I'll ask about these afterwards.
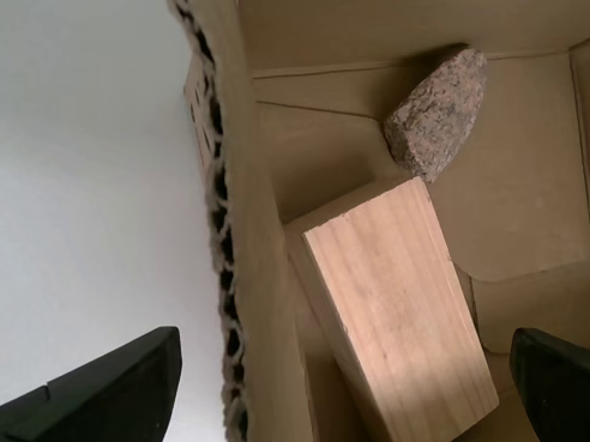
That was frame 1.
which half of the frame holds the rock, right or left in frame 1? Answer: Right.
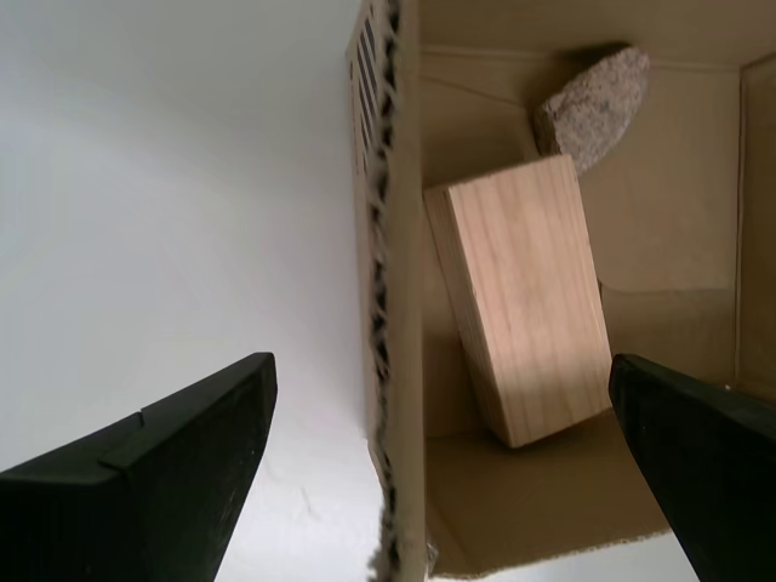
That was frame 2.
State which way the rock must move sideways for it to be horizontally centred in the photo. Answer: Left.
